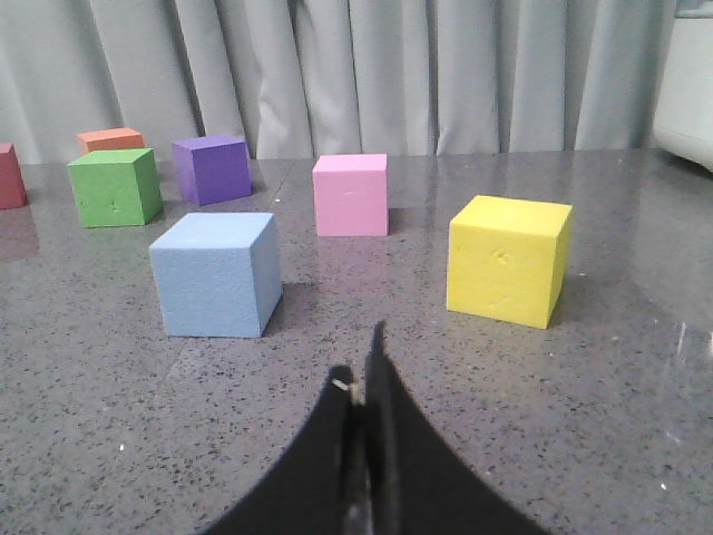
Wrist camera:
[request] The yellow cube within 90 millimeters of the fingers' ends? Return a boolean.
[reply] False
